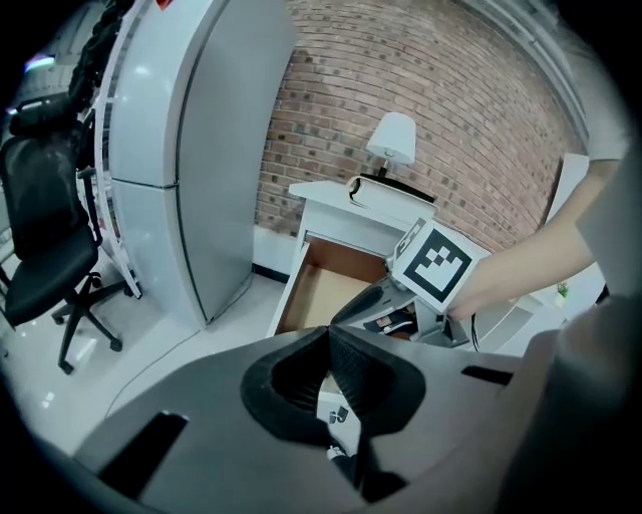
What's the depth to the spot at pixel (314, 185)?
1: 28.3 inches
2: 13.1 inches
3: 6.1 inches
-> 2
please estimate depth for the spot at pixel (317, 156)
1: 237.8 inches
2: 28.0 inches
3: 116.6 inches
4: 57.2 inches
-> 2
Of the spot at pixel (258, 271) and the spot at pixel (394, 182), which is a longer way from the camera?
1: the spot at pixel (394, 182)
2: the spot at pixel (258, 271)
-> 2
